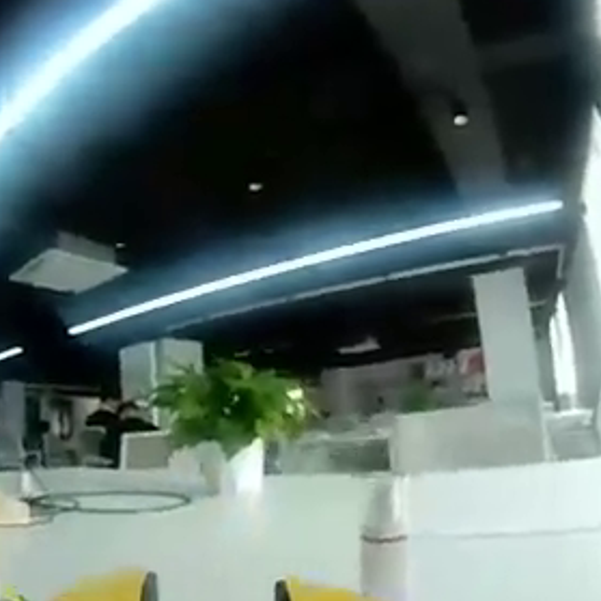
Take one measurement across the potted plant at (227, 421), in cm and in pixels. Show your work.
Real span: about 24.8 cm
Edge pixels: (197, 447), (282, 378)
Span in the image = sqrt((282 - 197)^2 + (447 - 378)^2) = 109 px
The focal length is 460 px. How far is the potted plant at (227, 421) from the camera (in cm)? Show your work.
Depth = focal length * real span / span in the image = 460 * 24.8 / 109 = 104.7 cm
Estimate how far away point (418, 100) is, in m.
2.31
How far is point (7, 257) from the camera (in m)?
3.91
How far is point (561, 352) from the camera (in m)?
4.59
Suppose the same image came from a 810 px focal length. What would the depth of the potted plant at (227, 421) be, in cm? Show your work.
Depth = focal length * real span / span in the image = 810 * 24.8 / 109 = 184.3 cm
